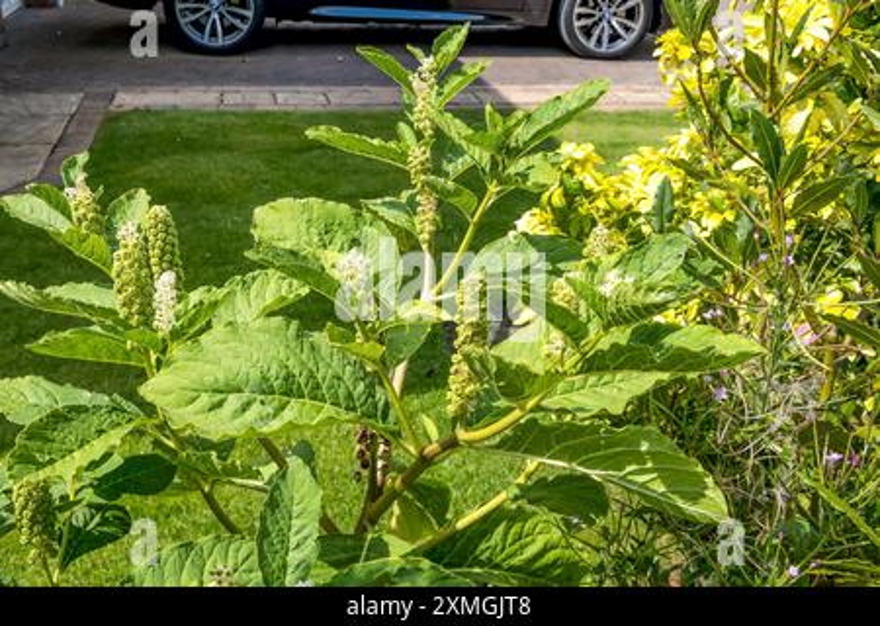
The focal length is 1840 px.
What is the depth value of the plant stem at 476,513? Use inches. 65.8 in
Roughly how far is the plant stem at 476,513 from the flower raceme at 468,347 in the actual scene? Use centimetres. 23.5 cm
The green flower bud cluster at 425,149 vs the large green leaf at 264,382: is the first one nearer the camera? no
